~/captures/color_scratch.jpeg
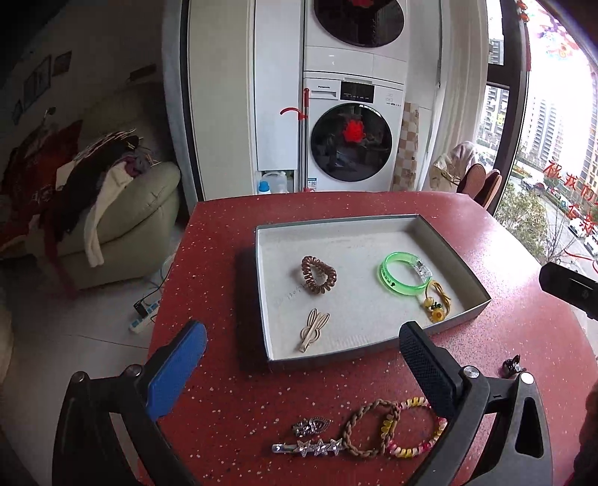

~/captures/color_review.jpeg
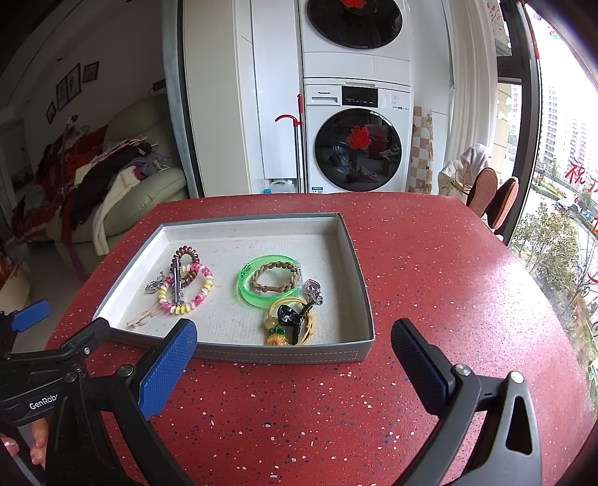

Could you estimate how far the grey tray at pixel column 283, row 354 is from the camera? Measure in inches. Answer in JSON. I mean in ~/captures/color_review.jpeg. {"result_in": 6.7}
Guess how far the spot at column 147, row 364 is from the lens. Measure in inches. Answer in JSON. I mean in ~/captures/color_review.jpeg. {"result_in": 2.5}
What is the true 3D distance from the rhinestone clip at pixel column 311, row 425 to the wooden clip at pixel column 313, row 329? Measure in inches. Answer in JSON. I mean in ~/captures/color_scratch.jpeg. {"result_in": 4.1}
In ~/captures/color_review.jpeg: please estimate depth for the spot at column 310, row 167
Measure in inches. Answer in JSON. {"result_in": 48.9}
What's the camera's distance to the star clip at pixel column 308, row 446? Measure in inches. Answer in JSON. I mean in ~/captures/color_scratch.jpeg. {"result_in": 5.7}
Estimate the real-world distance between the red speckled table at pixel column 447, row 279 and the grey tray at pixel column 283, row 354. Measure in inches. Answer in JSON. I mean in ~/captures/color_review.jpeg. {"result_in": 9.0}
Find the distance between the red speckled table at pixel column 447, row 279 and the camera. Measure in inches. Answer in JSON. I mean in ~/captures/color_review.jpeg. {"result_in": 9.8}
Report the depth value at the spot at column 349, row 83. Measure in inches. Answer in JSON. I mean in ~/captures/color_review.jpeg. {"result_in": 36.0}
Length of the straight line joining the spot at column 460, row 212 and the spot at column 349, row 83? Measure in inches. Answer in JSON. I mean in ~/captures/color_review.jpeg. {"result_in": 37.4}
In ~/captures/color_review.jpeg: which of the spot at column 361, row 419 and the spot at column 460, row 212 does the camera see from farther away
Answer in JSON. {"result": "spot at column 460, row 212"}
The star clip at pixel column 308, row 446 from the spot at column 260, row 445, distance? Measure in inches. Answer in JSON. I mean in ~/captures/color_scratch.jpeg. {"result_in": 1.7}
